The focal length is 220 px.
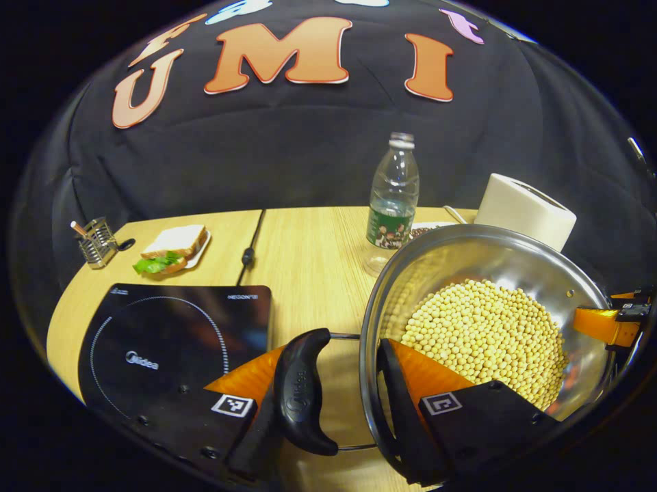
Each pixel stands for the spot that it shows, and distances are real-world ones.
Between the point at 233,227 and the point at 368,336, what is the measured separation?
0.45 metres

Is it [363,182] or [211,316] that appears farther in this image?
[363,182]

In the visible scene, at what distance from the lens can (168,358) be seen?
141 millimetres

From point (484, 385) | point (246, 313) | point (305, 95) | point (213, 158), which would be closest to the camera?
point (484, 385)

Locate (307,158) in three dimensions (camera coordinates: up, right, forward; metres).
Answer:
(0.243, -0.052, 0.493)

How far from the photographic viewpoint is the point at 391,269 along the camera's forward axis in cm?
13.8

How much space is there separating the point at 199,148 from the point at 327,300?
52.1 cm

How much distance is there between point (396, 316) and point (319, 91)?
524 mm

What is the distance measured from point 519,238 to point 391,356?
20.1cm

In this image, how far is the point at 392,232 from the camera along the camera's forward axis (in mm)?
254

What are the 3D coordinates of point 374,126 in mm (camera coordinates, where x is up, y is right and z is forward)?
(328, 109, 446)

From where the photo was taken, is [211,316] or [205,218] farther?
[205,218]

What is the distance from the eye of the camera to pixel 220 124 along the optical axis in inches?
16.19

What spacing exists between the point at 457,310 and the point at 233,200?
578mm

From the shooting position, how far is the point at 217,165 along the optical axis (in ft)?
1.57

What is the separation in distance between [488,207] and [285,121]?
518mm

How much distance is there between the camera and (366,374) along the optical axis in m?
0.09

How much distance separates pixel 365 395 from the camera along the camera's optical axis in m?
0.07

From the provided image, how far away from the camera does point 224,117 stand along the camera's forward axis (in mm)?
400

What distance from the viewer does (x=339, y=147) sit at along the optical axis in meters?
0.48

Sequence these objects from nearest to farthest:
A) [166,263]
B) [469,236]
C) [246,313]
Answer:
[469,236]
[246,313]
[166,263]

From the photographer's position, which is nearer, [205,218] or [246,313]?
[246,313]

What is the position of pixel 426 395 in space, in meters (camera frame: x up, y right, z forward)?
(-0.066, 0.037, 0.059)
